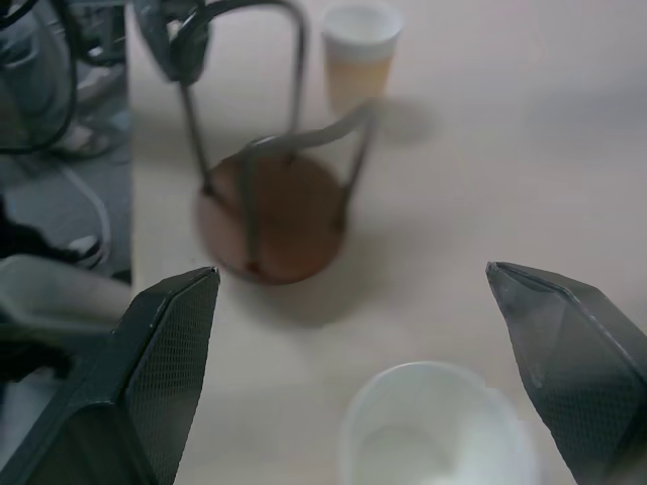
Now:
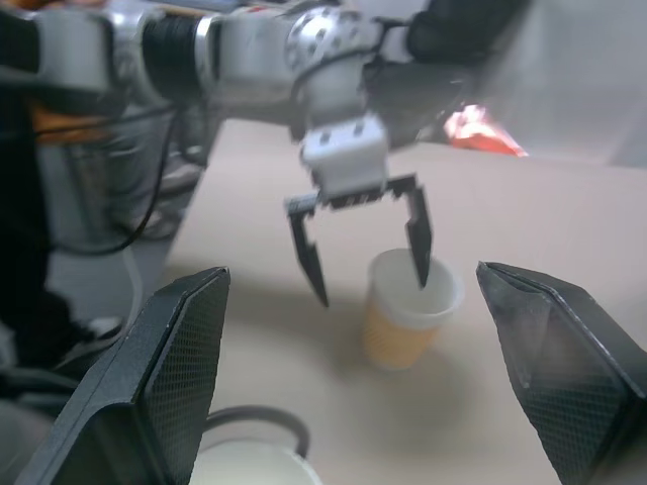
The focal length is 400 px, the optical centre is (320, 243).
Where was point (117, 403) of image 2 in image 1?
on the gripper
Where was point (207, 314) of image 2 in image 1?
on the gripper
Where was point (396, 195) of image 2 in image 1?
out of view
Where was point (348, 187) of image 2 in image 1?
out of view
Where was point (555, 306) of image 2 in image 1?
on the gripper
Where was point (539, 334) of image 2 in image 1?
on the gripper
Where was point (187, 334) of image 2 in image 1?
on the gripper
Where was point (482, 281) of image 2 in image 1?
on the gripper
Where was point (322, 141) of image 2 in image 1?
out of view
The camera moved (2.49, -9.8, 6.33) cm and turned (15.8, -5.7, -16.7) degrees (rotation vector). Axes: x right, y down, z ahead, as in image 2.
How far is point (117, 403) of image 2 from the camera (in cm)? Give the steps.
Same point in image 1: it moves with the camera, so can't triangulate
Depth by eye ≈ 5.7 cm
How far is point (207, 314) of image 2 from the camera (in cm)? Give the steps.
Same point in image 1: it moves with the camera, so can't triangulate
Depth by eye ≈ 8.4 cm
